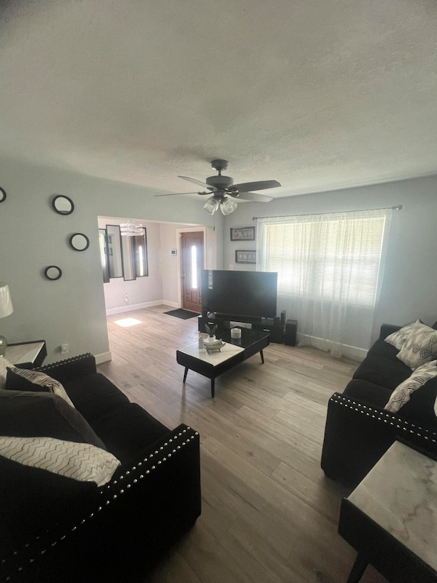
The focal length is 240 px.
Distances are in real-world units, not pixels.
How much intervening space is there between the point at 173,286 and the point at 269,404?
4464 millimetres

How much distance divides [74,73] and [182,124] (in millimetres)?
660

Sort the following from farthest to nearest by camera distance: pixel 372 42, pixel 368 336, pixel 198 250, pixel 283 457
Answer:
pixel 198 250
pixel 368 336
pixel 283 457
pixel 372 42

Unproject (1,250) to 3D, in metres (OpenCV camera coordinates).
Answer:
(-2.25, -0.43, 2.49)

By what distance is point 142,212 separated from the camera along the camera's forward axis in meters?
3.58

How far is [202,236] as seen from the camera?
5.56 meters

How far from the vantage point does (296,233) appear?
3931mm

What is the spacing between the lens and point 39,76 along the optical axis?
3.80 feet

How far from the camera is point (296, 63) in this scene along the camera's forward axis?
107 centimetres

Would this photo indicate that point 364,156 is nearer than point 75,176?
Yes

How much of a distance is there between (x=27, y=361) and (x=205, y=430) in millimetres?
1741

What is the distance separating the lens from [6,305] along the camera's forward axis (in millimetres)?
2044

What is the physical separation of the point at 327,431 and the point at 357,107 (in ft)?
6.82

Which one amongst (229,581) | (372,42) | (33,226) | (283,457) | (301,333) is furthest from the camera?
(301,333)

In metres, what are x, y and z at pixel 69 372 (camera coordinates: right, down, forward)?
(-1.31, 0.71, 2.10)

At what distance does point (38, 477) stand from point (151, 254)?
589 centimetres

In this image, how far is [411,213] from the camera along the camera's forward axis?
2960 millimetres

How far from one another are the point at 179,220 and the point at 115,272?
8.29 feet

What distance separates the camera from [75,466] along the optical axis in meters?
0.90

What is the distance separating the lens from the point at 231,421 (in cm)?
226

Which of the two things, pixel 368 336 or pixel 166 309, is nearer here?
pixel 368 336

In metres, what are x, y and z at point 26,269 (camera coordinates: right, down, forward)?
(-2.14, -0.25, 2.67)
